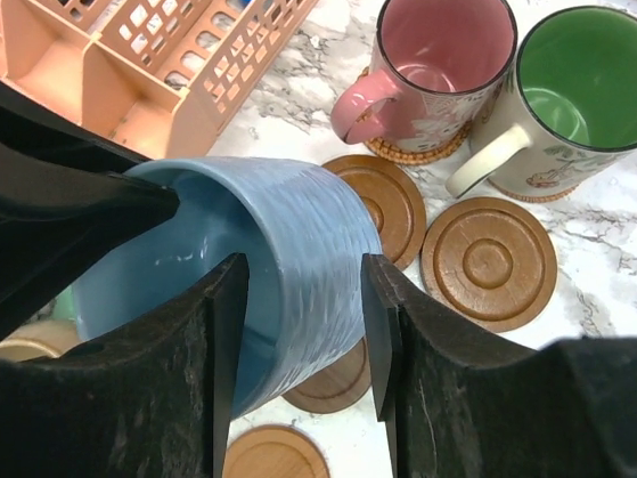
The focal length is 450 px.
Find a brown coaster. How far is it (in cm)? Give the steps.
Location: (488, 254)
Opposite edges: (431, 224), (549, 296)
Size in pixels = √((549 − 431)² + (296 − 224)²) = 138 px
Real size ≈ 10.9 cm
Depth = focal length × real size ÷ size in pixels = 450 × 10.9 ÷ 138 = 35.5 cm
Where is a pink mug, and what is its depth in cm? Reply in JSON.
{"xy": [444, 45], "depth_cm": 33.1}
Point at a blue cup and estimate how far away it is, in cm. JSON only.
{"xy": [303, 229], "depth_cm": 14.6}
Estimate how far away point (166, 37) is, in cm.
38.9
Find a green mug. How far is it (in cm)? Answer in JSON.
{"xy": [589, 92], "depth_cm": 34.5}
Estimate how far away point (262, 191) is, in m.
0.14
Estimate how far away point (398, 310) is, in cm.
9.4
